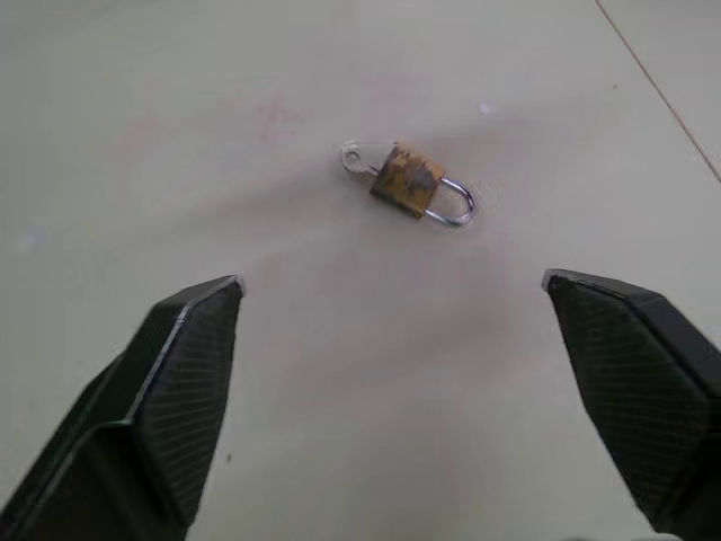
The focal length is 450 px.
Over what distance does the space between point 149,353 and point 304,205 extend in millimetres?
112

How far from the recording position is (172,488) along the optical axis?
63 millimetres

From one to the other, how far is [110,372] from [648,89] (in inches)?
10.47

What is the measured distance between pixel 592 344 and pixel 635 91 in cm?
19.8

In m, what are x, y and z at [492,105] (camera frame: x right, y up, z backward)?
(0.062, 0.073, -0.198)

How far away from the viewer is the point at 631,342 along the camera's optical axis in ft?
0.23

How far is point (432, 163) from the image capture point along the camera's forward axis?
176mm

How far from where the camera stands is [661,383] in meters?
0.06

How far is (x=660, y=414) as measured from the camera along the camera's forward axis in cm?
6.4

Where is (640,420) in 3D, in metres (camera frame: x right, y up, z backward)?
(0.045, -0.024, -0.069)

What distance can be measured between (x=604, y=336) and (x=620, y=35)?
0.755 feet

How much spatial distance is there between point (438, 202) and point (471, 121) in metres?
0.04

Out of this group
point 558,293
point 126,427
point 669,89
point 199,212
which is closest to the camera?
point 126,427

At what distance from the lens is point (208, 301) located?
0.08 metres

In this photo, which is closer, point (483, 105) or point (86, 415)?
point (86, 415)

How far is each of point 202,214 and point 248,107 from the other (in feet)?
0.17

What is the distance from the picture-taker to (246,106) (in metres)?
0.18

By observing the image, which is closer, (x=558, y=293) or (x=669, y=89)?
(x=558, y=293)

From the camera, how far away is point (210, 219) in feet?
0.53

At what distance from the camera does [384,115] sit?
0.19 meters

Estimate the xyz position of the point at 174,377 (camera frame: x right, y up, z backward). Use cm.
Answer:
(-2.7, -1.6, -6.5)

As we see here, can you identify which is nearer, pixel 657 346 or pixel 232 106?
pixel 657 346

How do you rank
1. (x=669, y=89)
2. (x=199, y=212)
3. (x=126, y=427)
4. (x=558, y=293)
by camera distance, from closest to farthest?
1. (x=126, y=427)
2. (x=558, y=293)
3. (x=199, y=212)
4. (x=669, y=89)
